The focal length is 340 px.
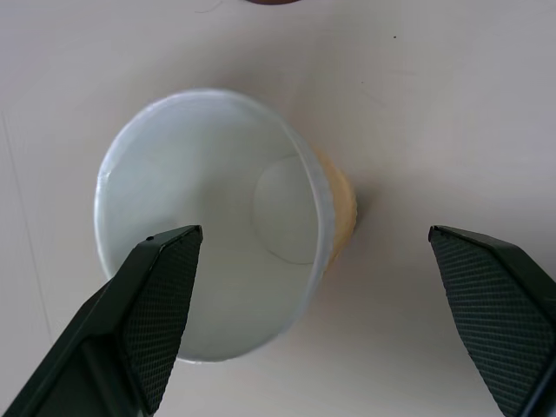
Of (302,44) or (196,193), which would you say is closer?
(196,193)

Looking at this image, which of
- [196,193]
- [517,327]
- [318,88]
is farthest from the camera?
[318,88]

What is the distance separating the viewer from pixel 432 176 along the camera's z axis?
150 millimetres

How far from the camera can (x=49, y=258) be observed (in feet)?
0.906

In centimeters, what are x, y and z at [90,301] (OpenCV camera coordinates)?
(-3.6, 1.8, 6.5)

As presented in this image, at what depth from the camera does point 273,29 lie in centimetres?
17.5

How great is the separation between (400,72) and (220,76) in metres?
0.096

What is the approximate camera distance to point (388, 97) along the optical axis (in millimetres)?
156

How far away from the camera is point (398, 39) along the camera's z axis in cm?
15.2

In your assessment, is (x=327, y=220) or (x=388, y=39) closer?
(x=327, y=220)

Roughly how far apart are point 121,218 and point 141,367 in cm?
5.6

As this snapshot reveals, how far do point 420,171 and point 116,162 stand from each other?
122 mm

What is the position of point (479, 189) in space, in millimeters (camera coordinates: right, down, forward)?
(85, -8, 143)

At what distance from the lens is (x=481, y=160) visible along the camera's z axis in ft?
0.468

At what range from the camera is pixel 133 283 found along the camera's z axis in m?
0.065

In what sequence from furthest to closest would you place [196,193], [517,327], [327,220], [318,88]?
[318,88] > [196,193] > [327,220] > [517,327]

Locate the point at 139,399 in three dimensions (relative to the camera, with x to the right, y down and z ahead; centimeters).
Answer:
(-2.7, 3.6, 6.5)

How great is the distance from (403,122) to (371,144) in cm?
1.7

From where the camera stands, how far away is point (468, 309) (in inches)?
3.30

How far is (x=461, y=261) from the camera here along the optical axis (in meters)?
0.087

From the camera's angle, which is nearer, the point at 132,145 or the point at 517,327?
the point at 517,327

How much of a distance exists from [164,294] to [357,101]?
128 mm

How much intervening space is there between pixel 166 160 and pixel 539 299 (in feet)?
0.350
